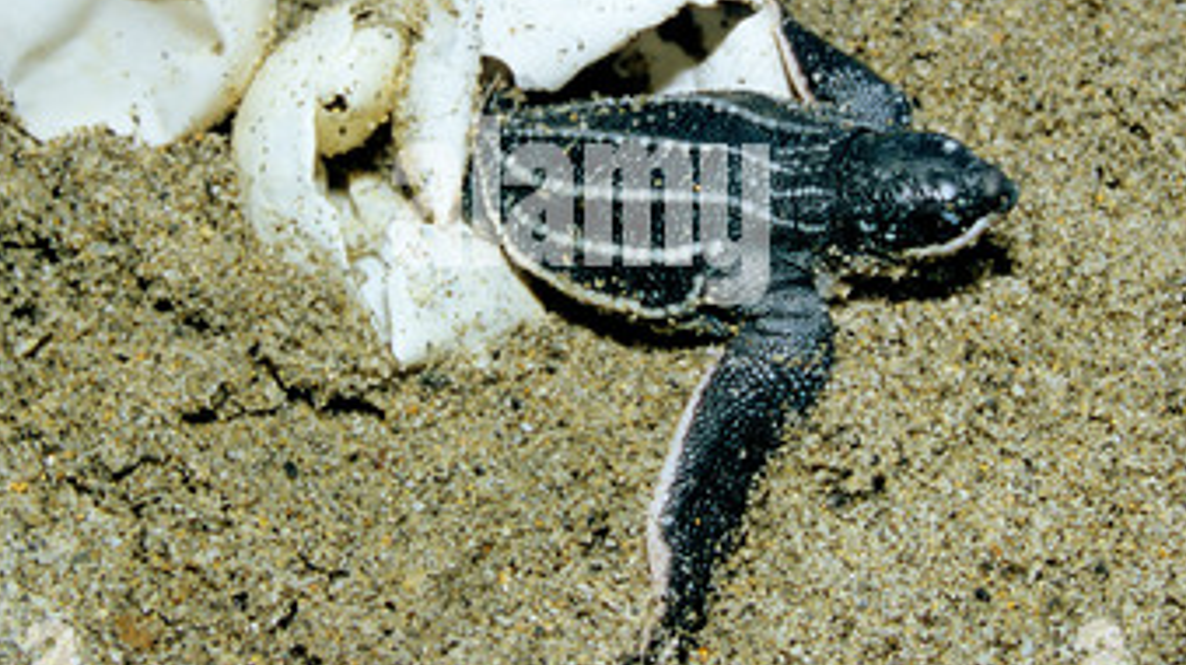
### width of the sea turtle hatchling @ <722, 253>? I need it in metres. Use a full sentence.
The physical width of the sea turtle hatchling @ <722, 253> comes out to 0.097 m.

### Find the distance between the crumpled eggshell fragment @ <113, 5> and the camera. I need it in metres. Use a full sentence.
In camera coordinates, the crumpled eggshell fragment @ <113, 5> has a depth of 0.228 m.

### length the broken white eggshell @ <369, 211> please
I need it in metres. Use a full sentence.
Measured along its longest side, the broken white eggshell @ <369, 211> is about 0.053 m.

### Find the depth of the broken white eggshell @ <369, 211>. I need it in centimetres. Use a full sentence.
The broken white eggshell @ <369, 211> has a depth from the camera of 24.3 cm.

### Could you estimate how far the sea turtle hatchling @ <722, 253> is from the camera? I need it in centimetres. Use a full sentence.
The estimated depth of the sea turtle hatchling @ <722, 253> from the camera is 24.3 cm.

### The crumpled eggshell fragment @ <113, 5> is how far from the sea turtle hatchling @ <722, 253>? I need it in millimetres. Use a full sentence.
The real-world distance between the sea turtle hatchling @ <722, 253> and the crumpled eggshell fragment @ <113, 5> is approximately 96 mm.

